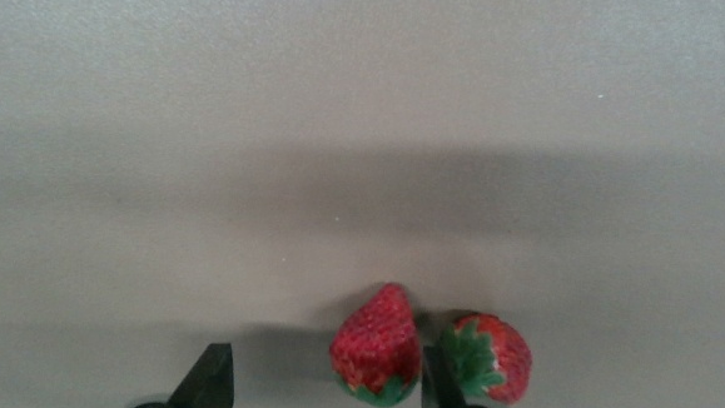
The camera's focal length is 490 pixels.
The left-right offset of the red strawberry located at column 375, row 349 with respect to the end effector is 1.5 centimetres right.
